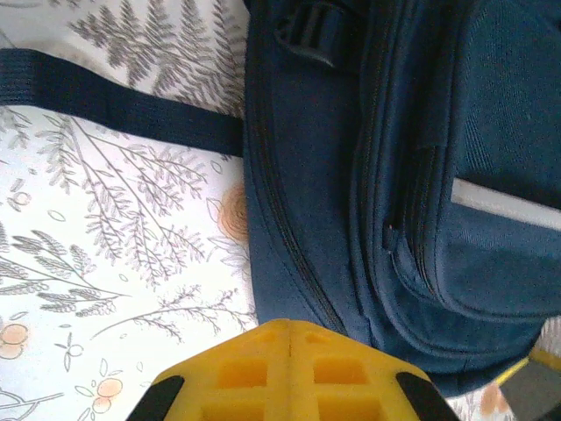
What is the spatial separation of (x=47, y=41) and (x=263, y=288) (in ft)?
0.56

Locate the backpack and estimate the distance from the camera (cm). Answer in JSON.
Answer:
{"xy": [394, 175], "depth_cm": 15.4}

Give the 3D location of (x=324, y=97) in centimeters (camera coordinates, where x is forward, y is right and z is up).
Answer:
(17.1, 2.1, 5.7)

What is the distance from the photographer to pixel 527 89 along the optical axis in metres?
0.18

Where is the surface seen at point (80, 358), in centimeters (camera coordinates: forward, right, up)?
(18.4, -11.0, -8.0)

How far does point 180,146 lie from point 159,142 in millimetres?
12

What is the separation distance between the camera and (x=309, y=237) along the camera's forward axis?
0.587 feet

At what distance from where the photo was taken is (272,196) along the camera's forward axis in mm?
181

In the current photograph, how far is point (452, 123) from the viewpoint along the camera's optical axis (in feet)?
0.45

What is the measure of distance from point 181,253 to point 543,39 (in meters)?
0.24

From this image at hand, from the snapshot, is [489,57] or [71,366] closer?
[489,57]

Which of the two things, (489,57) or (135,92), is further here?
(135,92)

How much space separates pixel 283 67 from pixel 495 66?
0.10m

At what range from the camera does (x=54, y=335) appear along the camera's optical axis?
6.96 inches

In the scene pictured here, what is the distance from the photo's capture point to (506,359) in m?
0.27

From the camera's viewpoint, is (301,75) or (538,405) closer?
(301,75)

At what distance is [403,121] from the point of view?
150mm

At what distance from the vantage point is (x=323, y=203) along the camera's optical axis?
17.7 cm
